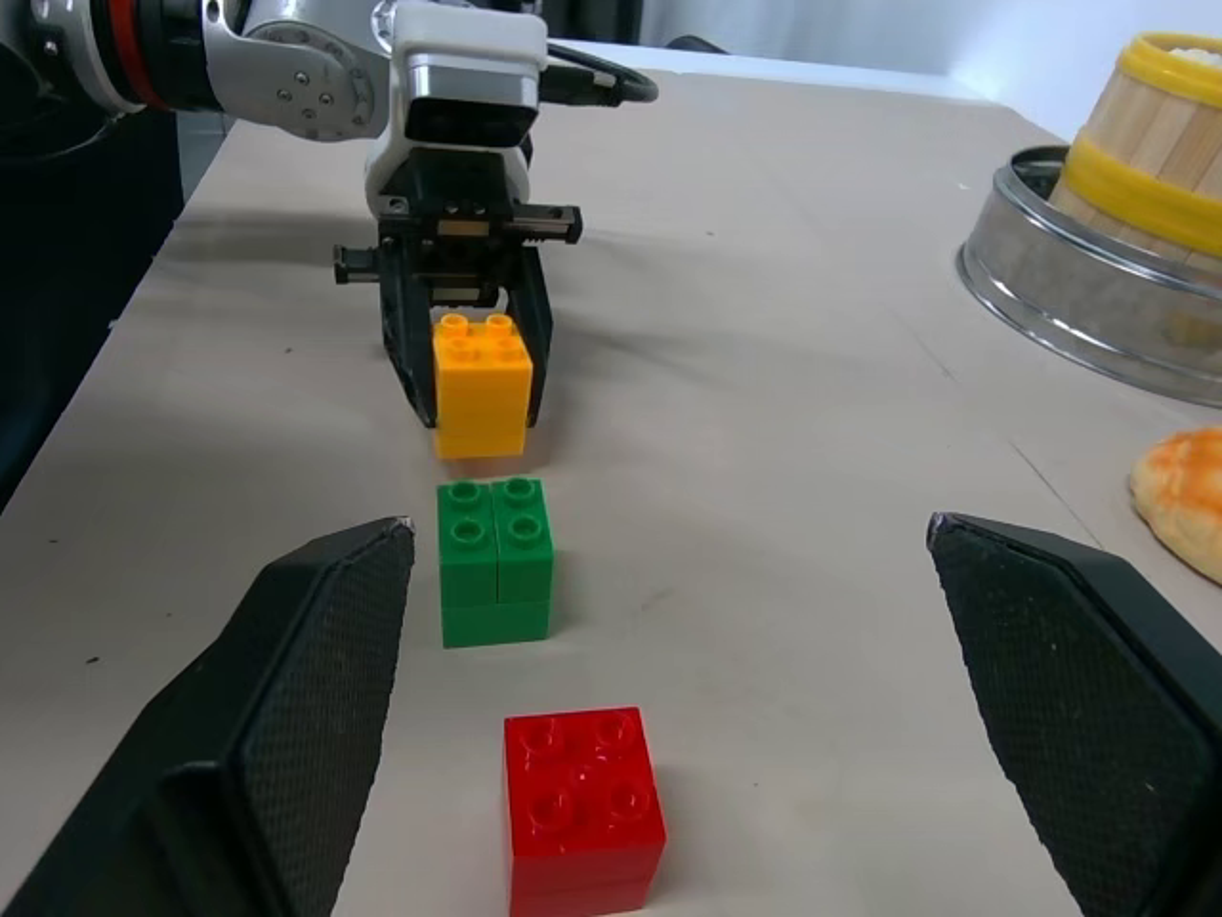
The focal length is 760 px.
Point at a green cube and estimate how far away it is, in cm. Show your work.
Position in the image: (524, 533)
Opposite edges: (521, 478), (526, 602)
Span in the image = sqrt((526 - 521)^2 + (602 - 478)^2) = 124 px
Physical span: about 3.6 cm
Depth = focal length * physical span / span in the image = 760 * 3.6 / 124 = 22.1 cm
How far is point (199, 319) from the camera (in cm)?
32.6
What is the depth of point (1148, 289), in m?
0.378
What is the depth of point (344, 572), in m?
0.078
